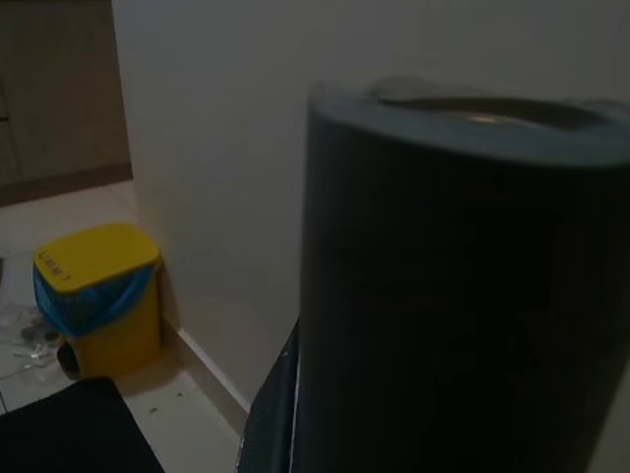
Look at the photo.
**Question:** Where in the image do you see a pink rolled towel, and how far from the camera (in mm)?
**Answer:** The camera can't see the pink rolled towel from here.

**Question:** Can you see the bin?
**Answer:** Yes

